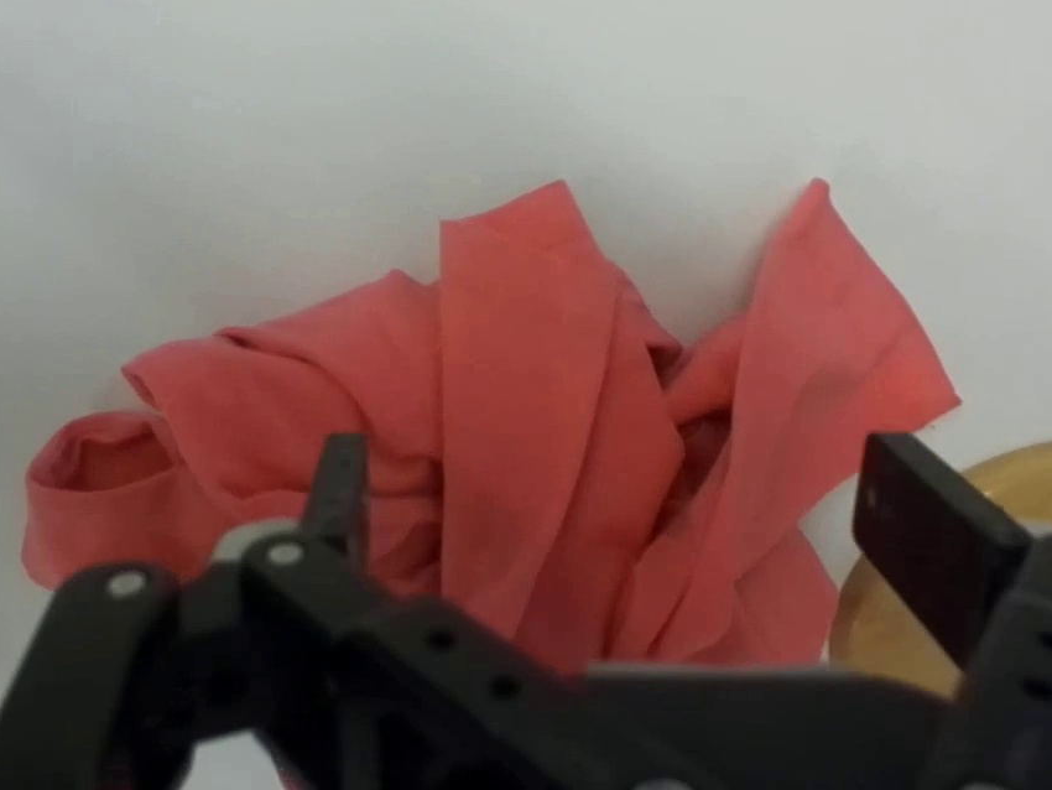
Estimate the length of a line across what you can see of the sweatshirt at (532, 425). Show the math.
Physical size ≈ 29.2 cm
Endpoints: (63, 428), (928, 424)
Size in pixels = √((928 − 63)² + (428 − 424)²) = 865 px
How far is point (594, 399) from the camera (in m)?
0.262
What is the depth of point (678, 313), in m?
0.306
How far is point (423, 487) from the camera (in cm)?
26.0
